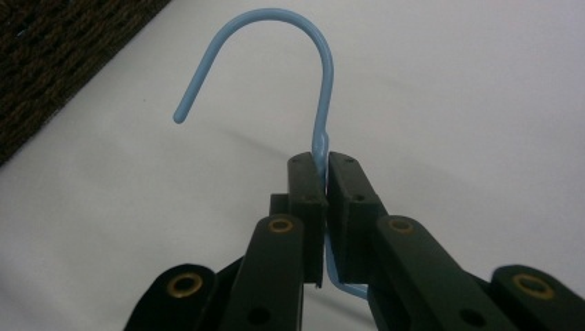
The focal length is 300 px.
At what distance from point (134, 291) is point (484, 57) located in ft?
0.827

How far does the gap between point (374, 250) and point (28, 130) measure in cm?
25.7

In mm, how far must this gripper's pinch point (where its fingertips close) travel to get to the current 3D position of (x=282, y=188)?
64

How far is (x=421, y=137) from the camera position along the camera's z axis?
0.174 m

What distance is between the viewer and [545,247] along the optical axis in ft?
0.463

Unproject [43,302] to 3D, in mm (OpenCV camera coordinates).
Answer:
(-140, 78, 168)

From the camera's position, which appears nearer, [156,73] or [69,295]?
[69,295]

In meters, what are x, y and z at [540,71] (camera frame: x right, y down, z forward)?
(0.150, -0.057, 0.180)

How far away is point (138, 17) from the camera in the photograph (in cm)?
24.3

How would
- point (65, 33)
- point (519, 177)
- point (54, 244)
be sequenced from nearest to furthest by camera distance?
point (519, 177) → point (54, 244) → point (65, 33)

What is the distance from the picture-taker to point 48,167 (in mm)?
206

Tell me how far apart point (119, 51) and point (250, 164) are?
6.28 inches

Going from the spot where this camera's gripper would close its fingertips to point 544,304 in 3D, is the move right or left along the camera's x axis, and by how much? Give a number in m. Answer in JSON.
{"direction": "right", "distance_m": 0.033}

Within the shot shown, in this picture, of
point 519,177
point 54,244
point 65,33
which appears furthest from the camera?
point 65,33

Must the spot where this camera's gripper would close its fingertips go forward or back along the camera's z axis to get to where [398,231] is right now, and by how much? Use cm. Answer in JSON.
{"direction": "back", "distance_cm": 4.5}

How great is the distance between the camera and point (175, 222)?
0.175 metres

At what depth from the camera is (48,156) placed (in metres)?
0.210

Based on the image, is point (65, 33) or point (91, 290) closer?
point (91, 290)

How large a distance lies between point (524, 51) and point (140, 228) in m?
0.261

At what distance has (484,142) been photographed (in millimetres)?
167

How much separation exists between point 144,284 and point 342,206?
14.0 cm

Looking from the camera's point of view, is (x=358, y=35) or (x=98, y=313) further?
(x=358, y=35)

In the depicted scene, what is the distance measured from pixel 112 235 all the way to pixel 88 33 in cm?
15.0

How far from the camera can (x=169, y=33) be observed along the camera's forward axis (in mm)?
243

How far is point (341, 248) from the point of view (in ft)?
0.250

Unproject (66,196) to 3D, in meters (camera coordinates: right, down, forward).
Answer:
(-0.147, 0.021, 0.194)

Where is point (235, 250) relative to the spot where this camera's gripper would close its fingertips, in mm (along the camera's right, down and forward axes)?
(-40, 40, 51)
